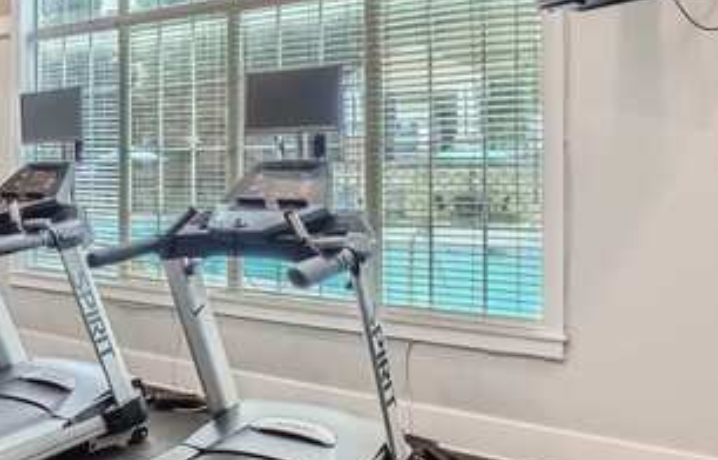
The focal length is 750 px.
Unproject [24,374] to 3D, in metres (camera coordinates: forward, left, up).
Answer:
(3.78, 1.79, -0.78)

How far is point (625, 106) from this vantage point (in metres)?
3.54

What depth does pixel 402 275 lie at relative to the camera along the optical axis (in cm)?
402

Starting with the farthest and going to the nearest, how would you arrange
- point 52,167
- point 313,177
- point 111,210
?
point 111,210
point 52,167
point 313,177

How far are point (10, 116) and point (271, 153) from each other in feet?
7.80

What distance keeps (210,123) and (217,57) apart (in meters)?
0.40

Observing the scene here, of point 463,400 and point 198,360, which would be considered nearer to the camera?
point 198,360

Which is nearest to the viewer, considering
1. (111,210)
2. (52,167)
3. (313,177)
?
(313,177)

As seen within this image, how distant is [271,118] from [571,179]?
1374mm

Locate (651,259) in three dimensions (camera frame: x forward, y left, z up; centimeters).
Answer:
(351, -119, -13)

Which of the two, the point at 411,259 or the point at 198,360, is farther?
the point at 411,259

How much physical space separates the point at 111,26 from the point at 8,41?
102 cm

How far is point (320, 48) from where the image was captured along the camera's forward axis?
4.23 meters

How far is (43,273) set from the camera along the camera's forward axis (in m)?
5.19

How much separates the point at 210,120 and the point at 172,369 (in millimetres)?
1564

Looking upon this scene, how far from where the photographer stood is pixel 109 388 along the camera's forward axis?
358 centimetres

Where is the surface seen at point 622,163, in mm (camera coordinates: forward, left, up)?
(3553, -1090, 282)

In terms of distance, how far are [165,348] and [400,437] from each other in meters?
2.04

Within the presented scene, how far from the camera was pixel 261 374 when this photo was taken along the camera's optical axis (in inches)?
169

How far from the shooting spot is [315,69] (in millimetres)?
3249

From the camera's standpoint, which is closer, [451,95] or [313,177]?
[313,177]

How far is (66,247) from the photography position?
354 cm

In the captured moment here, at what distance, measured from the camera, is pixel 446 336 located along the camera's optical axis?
3859 millimetres
